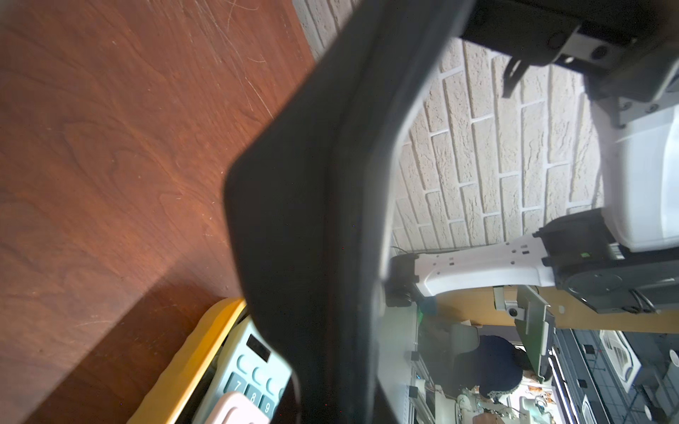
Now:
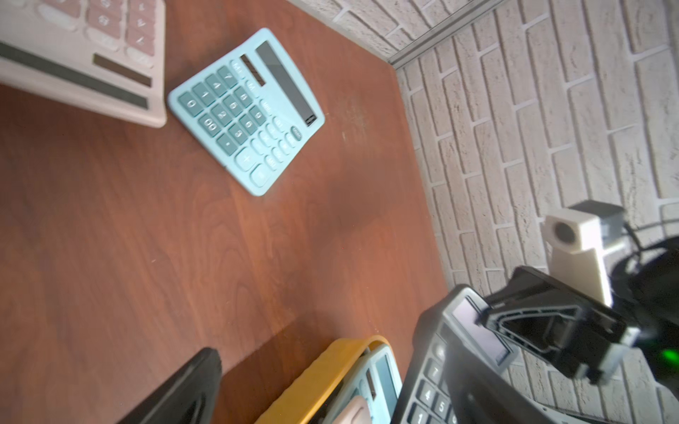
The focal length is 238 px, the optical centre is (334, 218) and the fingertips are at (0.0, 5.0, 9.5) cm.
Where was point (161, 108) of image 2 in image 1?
out of view
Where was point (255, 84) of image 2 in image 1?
out of view
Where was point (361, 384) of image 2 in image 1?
[240, 364]
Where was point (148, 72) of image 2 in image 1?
out of view
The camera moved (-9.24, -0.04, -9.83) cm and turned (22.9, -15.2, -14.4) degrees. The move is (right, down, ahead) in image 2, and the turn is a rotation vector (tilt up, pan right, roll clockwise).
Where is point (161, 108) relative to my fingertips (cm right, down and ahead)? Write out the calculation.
Same point in image 1: out of view, so can't triangulate
Depth by eye ≈ 18.4 cm
Right of the camera ≈ -13.4 cm
Down from the camera ≈ -8.0 cm
From the fingertips = (right, down, depth) − fingertips = (-13.4, -8.0, 18.4) − (0.0, 5.0, 9.5) = (-13.4, -13.0, 8.9) cm
Is that point where the fingertips would close? no
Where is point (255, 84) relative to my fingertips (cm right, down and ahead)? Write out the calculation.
Same point in image 1: out of view, so can't triangulate
Depth by eye ≈ 26.5 cm
Right of the camera ≈ -8.8 cm
Down from the camera ≈ -14.0 cm
From the fingertips = (right, down, depth) − fingertips = (-8.8, -14.0, 26.5) − (0.0, 5.0, 9.5) = (-8.8, -19.0, 17.0) cm
Is that point where the fingertips would close? no
